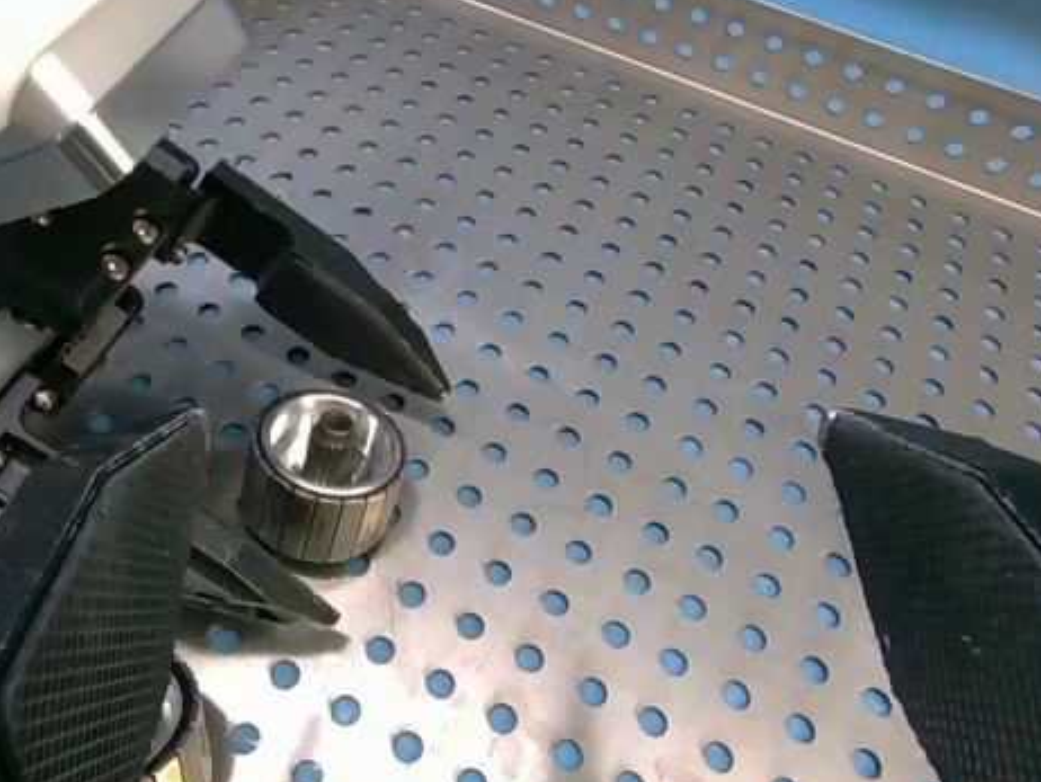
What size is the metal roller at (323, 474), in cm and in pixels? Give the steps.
Real size ≈ 3.8 cm
Edges: (307, 559), (339, 395)
Size in the image = √((339 - 307)² + (559 - 395)²) = 167 px
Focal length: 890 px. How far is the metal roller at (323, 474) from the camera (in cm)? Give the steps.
Distance = focal length × real size / size in the image = 890 × 3.8 / 167 = 20.3 cm
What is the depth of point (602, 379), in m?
0.25
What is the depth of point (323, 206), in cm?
28.4
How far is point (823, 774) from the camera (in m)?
0.19
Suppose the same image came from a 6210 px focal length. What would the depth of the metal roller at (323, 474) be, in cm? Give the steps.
Distance = focal length × real size / size in the image = 6210 × 3.8 / 167 = 141.3 cm
